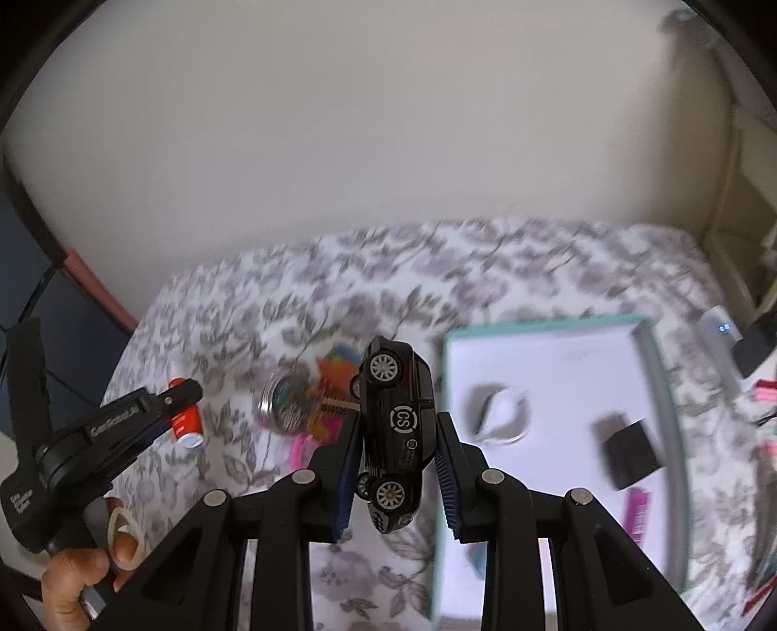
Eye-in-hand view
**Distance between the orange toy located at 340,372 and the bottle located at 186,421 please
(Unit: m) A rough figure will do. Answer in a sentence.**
Going straight from the orange toy located at 340,372 to the bottle located at 186,421 covers 0.16 meters.

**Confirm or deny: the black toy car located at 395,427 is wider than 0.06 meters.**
no

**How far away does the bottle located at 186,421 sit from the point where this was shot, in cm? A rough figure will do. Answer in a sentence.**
In this image, the depth of the bottle located at 186,421 is roughly 17 centimeters.

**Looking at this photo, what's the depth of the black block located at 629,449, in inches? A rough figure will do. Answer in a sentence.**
The range from the camera to the black block located at 629,449 is 7 inches.

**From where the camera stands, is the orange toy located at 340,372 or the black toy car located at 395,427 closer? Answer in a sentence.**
When the orange toy located at 340,372 and the black toy car located at 395,427 are compared by distance to the camera, the closer is the black toy car.

